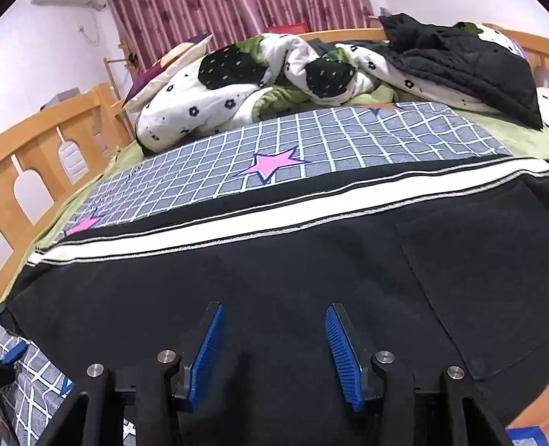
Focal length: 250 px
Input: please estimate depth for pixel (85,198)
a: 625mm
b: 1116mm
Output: a
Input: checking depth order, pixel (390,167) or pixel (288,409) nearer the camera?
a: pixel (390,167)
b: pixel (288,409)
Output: b
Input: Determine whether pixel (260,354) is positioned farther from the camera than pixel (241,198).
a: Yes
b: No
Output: b
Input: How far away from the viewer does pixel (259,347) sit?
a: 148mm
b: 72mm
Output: a
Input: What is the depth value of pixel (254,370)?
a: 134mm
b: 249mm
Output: a
